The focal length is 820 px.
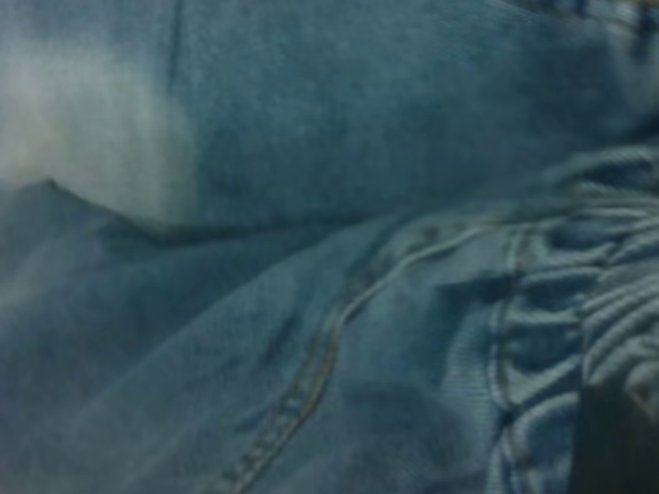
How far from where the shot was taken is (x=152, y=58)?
14.88 inches

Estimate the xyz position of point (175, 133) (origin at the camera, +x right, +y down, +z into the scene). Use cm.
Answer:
(-7.1, -5.2, 37.6)

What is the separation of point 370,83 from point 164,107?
122mm

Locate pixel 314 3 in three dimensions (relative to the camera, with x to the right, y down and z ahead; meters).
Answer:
(-0.006, -0.092, 0.307)

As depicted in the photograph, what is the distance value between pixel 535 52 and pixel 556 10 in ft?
0.045

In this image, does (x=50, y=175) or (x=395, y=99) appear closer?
(x=395, y=99)

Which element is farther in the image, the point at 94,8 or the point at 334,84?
the point at 94,8

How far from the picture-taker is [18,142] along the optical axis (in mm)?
470

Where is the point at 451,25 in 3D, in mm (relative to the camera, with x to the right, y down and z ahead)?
(40, -74, 271)

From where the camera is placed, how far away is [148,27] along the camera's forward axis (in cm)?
37.6

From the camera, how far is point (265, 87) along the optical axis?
0.330m

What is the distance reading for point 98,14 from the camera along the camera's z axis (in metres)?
0.398

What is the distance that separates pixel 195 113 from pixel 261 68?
0.156 ft

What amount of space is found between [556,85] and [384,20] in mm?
69

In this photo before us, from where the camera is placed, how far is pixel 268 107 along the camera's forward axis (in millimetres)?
331

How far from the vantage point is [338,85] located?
1.004 feet

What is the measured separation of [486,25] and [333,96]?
0.068m

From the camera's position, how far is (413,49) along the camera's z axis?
282mm

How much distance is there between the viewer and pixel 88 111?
16.47 inches

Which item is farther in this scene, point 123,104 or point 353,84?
point 123,104

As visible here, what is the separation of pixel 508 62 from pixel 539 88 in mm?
14
